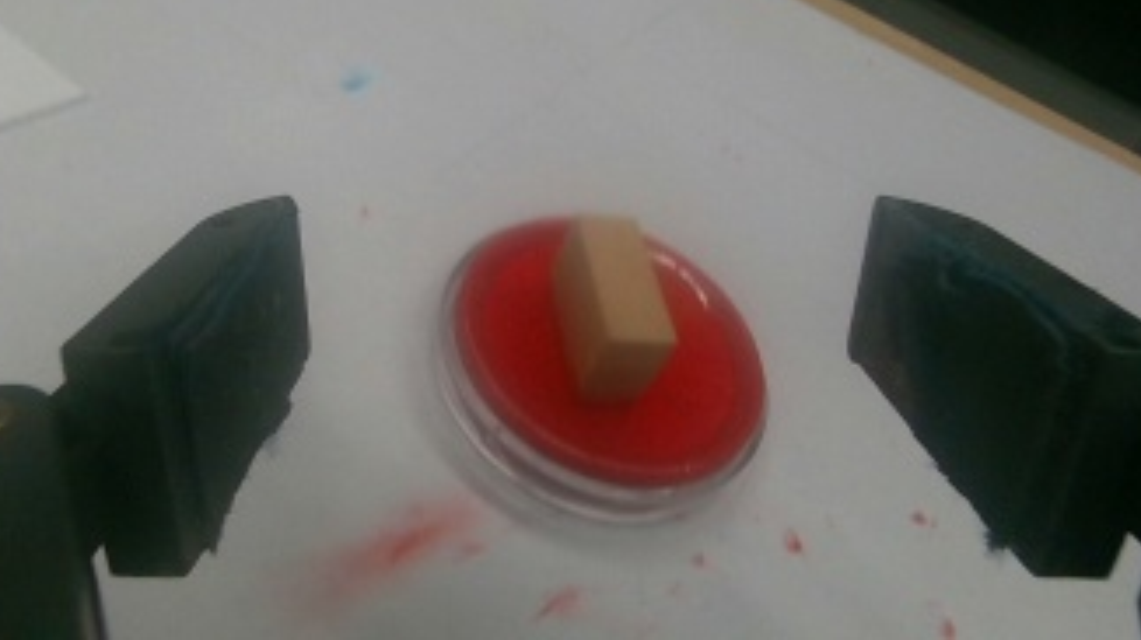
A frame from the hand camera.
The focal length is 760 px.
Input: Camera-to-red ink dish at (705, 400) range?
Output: 171 mm
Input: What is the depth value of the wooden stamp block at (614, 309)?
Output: 154 mm
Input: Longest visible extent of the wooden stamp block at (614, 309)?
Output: 39 mm
